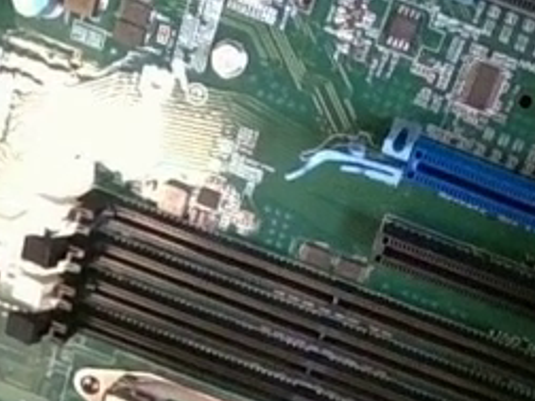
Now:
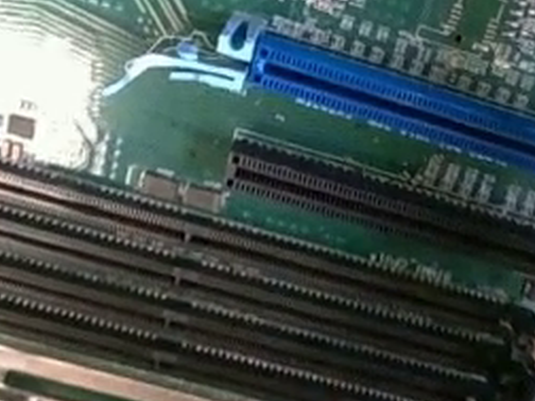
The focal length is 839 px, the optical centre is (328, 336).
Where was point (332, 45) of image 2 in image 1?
[474, 151]
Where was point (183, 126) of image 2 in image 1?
[342, 207]
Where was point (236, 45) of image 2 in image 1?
[397, 147]
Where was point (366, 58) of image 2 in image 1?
[502, 164]
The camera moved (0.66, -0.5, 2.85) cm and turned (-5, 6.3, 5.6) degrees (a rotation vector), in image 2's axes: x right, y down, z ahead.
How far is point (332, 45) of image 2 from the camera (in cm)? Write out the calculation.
In image 1: (474, 151)
Lens distortion: small
With the camera's turn undone = (474, 151) rotated by (5, -6.3, -5.6) degrees = (360, 66)
Shift in x = 360 - 332 = 28 px
Pixels from centre = 360 - 328 = 32 px
Depth = (focal length · move right - pixels from centre · move ahead) / shift = (839 · 0.66 - 32 · 2.85) / 28 = (553.74 - 91.2) / 28 = 462.54 / 28 = 16.5 cm
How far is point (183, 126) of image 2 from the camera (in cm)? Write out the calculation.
In image 1: (342, 207)
Lens distortion: small
With the camera's turn undone = (342, 207) rotated by (5, -6.3, -5.6) degrees = (232, 134)
Shift in x = 232 - 183 = 49 px
Pixels from centre = 232 - 328 = -96 px
Depth = (focal length · move right - pixels from centre · move ahead) / shift = (839 · 0.66 - (-96) · 2.85) / 49 = (553.74 - (-273.6)) / 49 = 827.34 / 49 = 16.9 cm
